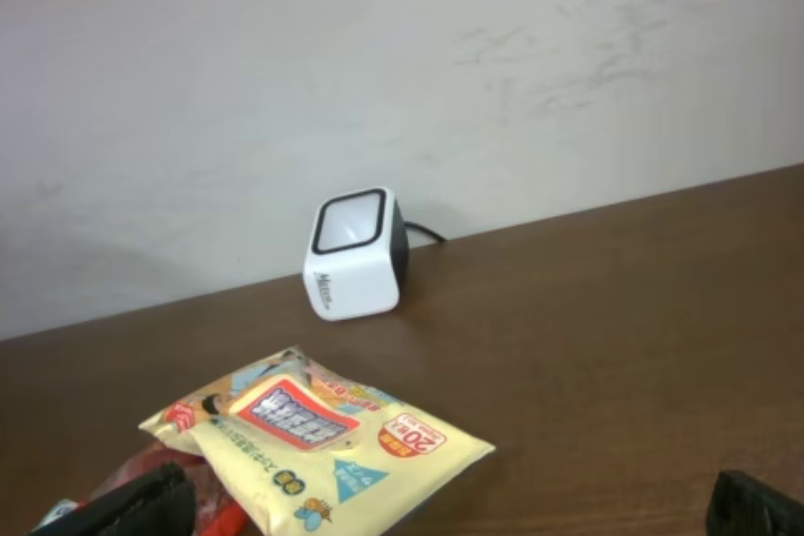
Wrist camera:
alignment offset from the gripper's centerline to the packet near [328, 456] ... 0.069 meters left; 0.137 meters down
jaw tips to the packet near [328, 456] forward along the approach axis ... 0.168 meters
